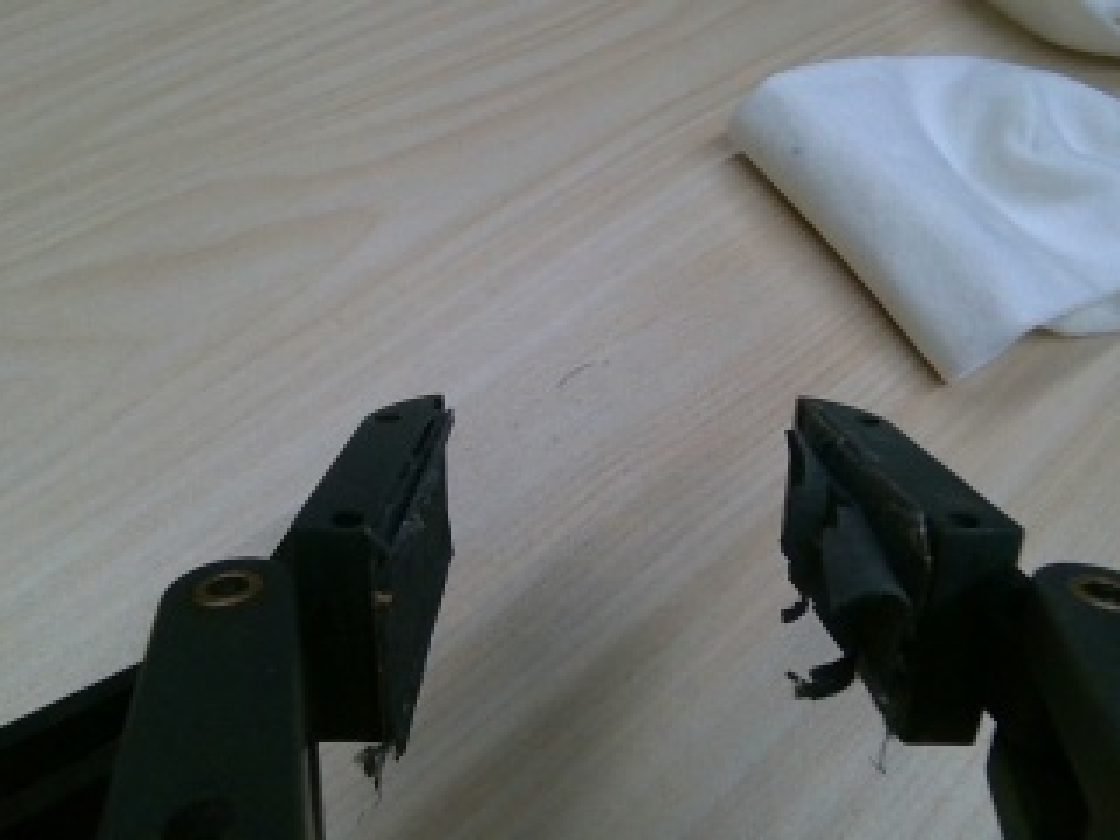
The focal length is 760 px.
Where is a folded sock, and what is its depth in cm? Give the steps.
Position in the image: (981, 197)
Edge pixels: (870, 56), (1115, 331)
Size in pixels = √((1115 − 870)² + (331 − 56)²) = 368 px
Physical size ≈ 8.7 cm
Depth = focal length × physical size ÷ size in pixels = 760 × 8.7 ÷ 368 = 18.0 cm
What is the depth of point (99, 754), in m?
0.063
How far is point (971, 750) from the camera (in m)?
0.124
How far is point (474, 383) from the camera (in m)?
0.150
